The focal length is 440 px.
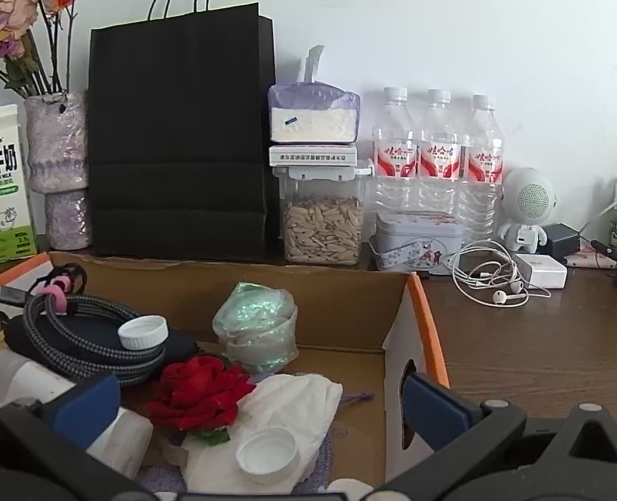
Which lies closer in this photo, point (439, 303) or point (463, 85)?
point (439, 303)

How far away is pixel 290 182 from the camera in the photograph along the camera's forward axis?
1.705 feet

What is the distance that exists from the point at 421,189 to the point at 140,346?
1.470 feet

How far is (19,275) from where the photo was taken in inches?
12.44

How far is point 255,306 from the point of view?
11.96 inches

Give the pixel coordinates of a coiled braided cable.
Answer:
(74, 327)

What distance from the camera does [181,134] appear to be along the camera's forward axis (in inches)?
20.68

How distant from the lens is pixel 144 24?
1.638ft

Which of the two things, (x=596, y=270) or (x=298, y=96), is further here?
(x=596, y=270)

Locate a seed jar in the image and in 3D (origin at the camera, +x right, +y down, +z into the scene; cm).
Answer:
(323, 225), at (1.8, -3.1, 53.4)

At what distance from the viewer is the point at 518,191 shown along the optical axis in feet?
1.831

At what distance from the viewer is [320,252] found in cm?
54.6

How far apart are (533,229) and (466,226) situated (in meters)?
0.110

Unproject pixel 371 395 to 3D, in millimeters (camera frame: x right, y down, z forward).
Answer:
(44, 99, 286)

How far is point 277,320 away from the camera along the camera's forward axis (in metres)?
0.302

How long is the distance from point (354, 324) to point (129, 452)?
0.212 meters

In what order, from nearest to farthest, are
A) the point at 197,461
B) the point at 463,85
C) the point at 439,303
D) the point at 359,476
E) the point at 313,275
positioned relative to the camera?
the point at 197,461, the point at 359,476, the point at 313,275, the point at 439,303, the point at 463,85

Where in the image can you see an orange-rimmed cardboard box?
[422,318]

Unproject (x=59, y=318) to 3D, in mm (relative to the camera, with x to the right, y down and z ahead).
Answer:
(-150, 41, 231)

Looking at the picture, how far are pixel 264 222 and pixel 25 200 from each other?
36.0 cm
